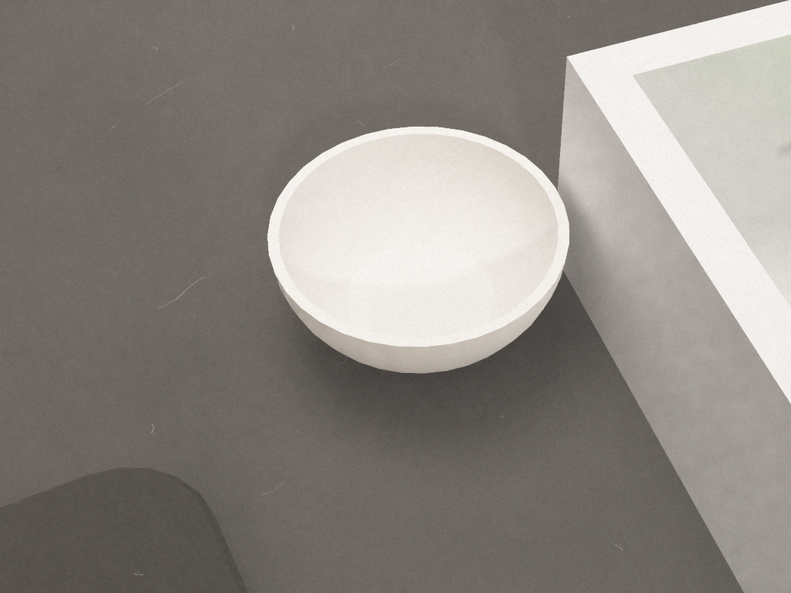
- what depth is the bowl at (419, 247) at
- 44.2 centimeters
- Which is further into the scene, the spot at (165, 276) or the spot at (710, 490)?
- the spot at (165, 276)
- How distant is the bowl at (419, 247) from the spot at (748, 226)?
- 9.8 centimeters
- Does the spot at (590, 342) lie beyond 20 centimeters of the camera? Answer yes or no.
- yes
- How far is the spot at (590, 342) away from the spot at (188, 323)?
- 11.5 centimeters
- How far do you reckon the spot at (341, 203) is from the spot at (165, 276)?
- 5.7 centimeters
